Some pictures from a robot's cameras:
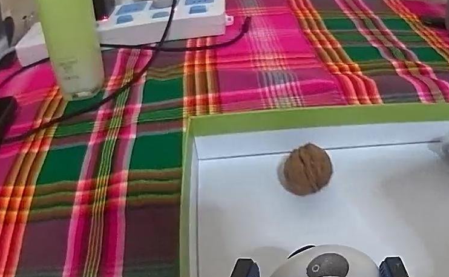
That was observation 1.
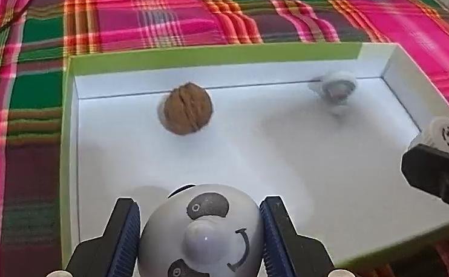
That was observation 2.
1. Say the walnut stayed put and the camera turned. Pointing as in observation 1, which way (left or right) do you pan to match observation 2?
Right.
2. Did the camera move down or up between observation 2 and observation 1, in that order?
Up.
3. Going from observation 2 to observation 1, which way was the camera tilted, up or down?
Up.
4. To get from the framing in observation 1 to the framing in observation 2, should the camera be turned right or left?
Right.
